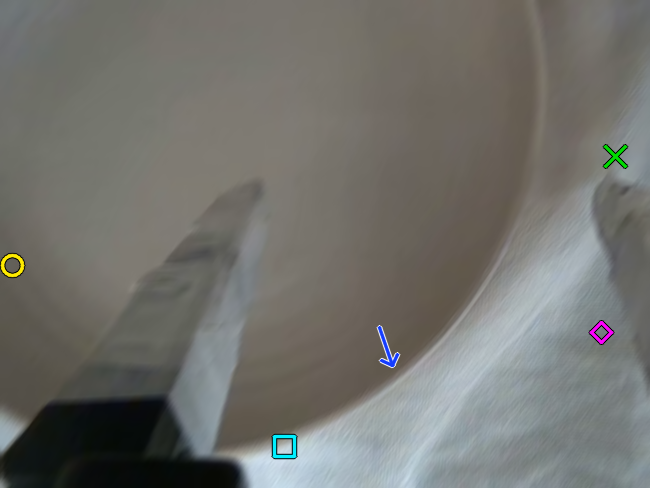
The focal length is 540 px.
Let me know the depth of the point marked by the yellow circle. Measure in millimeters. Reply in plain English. The point marked by the yellow circle lies at roughly 189 mm from the camera.
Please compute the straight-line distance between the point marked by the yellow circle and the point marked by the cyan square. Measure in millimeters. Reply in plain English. The vector from the point marked by the yellow circle to the point marked by the cyan square has a length of 107 mm.
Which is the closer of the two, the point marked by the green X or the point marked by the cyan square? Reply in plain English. Weighing the point marked by the green X against the point marked by the cyan square for camera distance, the nearer is the point marked by the green X.
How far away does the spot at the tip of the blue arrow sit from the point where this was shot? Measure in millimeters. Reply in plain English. The camera sees the spot at the tip of the blue arrow at a depth of 150 mm.
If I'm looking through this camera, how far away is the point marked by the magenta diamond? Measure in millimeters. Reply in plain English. The point marked by the magenta diamond is at a depth of 139 mm.
